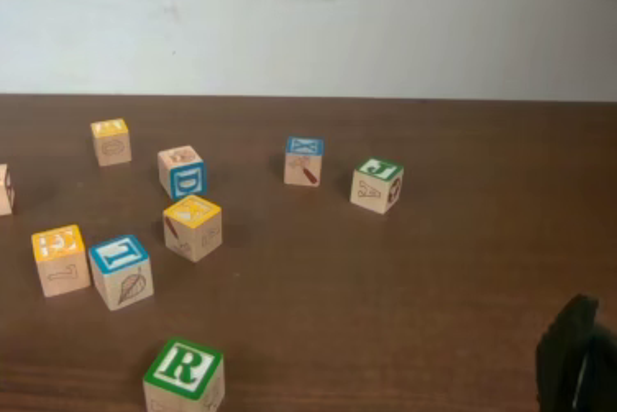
Determine whether the yellow corner block near (54,243) must move left or right to become horizontally centred in the image. Right
Quick one: the cube near (189,217) narrower than 2 cm? No
Please say which way the cube near (189,217) must be moved horizontally for it to be centred in this photo. Right
